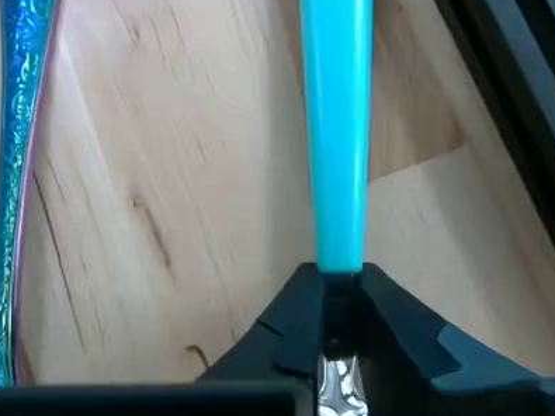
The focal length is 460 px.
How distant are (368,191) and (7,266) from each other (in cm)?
7.4

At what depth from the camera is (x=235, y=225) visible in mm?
92

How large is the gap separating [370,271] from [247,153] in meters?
0.04

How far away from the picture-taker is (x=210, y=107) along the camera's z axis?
0.311 feet

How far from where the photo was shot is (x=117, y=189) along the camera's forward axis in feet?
0.31

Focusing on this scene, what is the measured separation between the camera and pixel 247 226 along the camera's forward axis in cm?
9.1

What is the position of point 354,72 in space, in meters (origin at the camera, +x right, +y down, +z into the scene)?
(0.014, -0.025, 0.083)

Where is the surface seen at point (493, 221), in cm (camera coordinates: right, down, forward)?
(4.2, 0.3, 8.7)

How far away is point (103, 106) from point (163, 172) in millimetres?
19

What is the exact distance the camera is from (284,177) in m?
0.09

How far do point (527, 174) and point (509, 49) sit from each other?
0.081ft

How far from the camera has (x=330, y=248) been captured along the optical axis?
8.7 centimetres

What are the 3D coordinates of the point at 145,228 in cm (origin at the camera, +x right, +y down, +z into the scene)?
(-2.6, 0.4, 9.3)

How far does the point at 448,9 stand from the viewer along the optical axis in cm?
9.3

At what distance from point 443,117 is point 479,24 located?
2.0cm

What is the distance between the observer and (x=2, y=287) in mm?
93

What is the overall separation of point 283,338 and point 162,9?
7.2 centimetres

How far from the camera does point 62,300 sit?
0.09 meters
